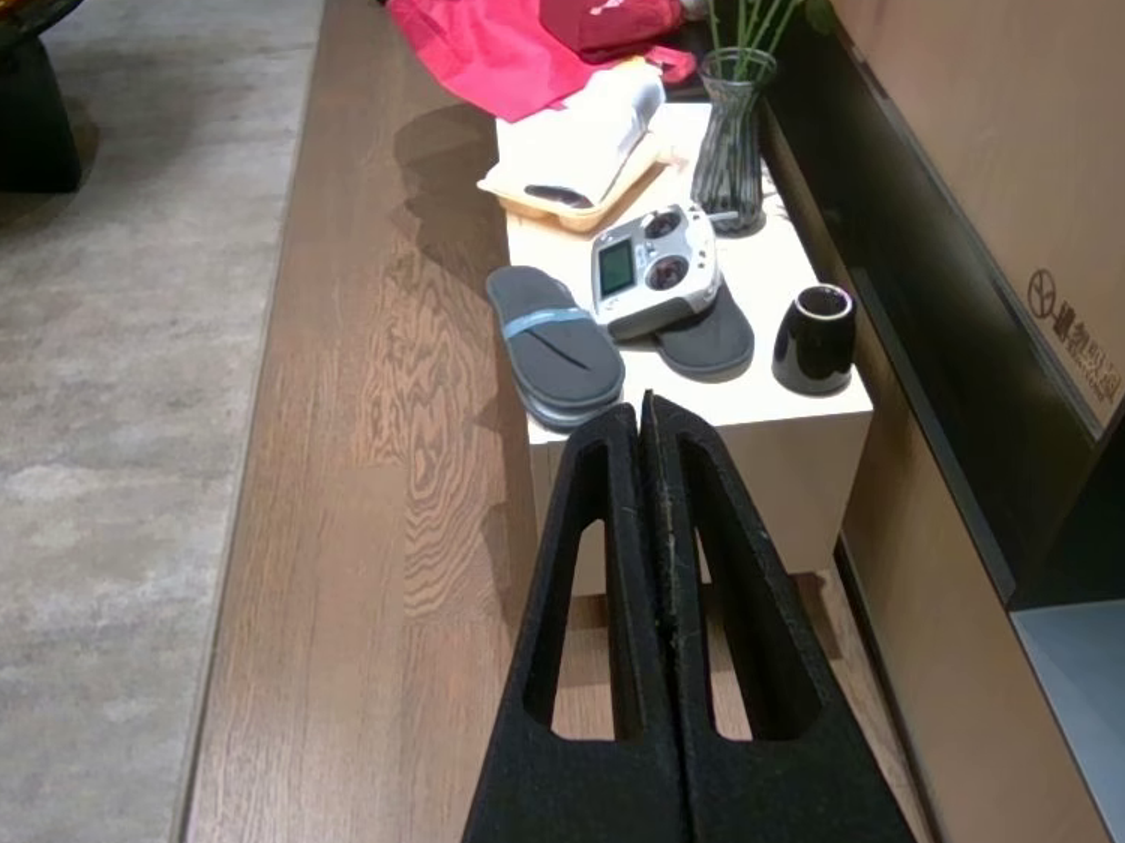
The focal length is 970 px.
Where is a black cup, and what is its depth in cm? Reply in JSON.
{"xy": [816, 329], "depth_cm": 105.2}
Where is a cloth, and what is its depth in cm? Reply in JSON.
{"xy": [462, 6], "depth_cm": 162.2}
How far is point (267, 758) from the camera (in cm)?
123.2
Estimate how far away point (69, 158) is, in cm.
212.6
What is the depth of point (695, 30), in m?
1.657
